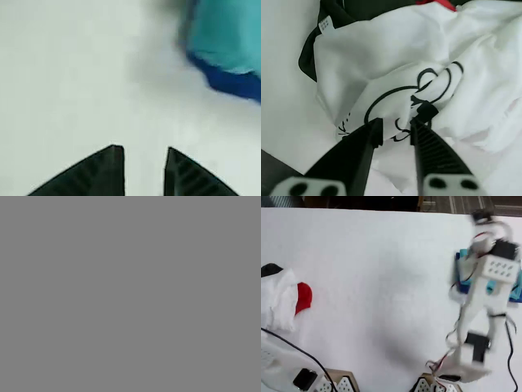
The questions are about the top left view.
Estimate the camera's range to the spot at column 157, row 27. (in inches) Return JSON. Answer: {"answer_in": 9.9}
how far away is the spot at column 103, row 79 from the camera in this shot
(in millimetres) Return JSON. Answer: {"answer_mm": 254}
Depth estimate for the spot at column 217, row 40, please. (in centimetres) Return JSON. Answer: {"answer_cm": 20.1}
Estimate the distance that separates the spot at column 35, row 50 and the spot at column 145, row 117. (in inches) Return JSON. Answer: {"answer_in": 2.9}
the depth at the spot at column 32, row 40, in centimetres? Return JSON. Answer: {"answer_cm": 24.9}
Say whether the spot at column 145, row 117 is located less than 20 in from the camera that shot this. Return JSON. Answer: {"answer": true}
